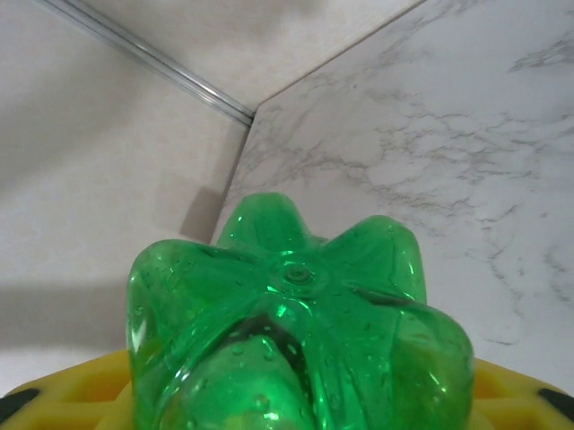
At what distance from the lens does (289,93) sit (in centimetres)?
69.2

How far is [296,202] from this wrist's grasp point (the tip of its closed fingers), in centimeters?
42.4

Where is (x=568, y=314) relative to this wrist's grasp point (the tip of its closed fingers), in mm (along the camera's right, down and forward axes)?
(171, 23, 121)

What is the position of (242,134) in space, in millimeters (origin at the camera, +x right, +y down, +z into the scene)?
(-109, -206, 874)

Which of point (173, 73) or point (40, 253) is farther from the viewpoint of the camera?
point (173, 73)

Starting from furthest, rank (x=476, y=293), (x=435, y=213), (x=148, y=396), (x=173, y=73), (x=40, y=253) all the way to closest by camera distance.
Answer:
(x=173, y=73), (x=40, y=253), (x=435, y=213), (x=476, y=293), (x=148, y=396)

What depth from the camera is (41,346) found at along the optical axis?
0.60 metres

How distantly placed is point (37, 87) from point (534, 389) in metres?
0.80

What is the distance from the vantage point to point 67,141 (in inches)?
25.65

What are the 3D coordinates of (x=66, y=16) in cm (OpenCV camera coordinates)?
(-41.8, -38.3, 66.4)

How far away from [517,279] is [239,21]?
22.19 inches

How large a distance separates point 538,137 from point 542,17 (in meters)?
0.12

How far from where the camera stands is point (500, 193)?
276 millimetres

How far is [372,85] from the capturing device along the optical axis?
0.47 meters

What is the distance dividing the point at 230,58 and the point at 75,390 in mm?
718

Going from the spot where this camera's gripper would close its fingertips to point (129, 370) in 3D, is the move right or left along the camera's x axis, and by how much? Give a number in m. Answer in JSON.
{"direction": "left", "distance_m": 0.032}

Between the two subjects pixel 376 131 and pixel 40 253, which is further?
pixel 40 253

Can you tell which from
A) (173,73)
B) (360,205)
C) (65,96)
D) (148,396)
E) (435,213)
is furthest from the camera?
(173,73)

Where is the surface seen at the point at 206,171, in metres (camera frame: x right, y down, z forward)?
(-0.184, -0.107, 0.810)

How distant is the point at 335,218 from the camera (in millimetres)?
428

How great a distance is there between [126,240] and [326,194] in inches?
17.46

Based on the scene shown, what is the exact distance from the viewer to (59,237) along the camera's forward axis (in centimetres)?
63.2

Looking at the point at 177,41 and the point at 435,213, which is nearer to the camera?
the point at 435,213

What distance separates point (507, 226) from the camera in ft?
0.86

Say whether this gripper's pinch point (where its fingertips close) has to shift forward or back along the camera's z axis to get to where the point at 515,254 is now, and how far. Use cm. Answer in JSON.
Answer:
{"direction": "forward", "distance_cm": 15.8}

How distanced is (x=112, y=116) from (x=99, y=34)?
160mm

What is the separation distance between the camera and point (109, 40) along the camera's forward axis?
2.291 ft
